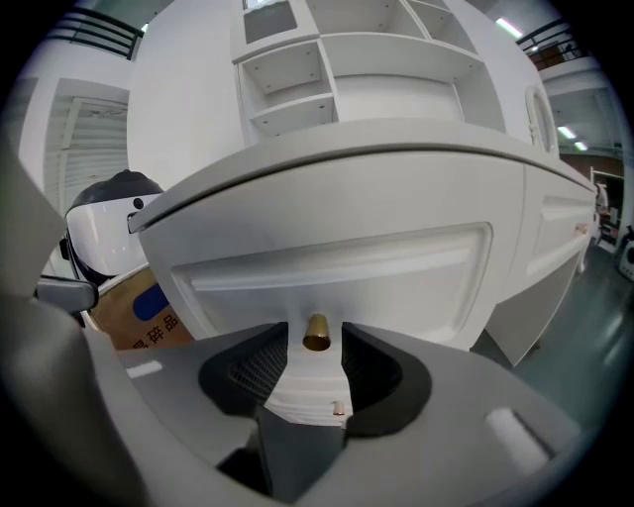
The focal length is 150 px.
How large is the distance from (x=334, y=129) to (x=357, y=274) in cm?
8.7

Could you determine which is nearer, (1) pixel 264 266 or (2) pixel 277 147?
(2) pixel 277 147

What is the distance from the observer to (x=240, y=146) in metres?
0.538

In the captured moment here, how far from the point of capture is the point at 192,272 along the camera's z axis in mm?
111

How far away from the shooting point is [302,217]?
0.087m

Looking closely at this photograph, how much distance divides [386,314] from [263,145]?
0.144 meters

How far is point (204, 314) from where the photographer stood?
0.120 metres

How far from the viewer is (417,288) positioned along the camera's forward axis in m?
0.097

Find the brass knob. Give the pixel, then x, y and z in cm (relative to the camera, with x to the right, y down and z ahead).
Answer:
[317, 332], at (0.2, 5.4, 9.3)

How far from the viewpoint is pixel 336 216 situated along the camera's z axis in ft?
0.282

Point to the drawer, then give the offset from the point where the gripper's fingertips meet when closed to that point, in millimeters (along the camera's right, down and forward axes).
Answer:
[337, 267], offset (22, -42, -9)

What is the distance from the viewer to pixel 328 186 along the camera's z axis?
8.0 cm

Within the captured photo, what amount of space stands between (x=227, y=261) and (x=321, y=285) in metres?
0.073

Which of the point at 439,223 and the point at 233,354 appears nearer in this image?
the point at 233,354

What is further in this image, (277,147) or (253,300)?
(253,300)

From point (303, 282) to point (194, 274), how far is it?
9.9 centimetres

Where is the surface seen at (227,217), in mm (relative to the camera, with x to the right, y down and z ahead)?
(-59, -23, 92)

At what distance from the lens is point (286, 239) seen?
0.304 ft

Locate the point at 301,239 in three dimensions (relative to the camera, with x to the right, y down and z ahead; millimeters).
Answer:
(-8, -8, 92)
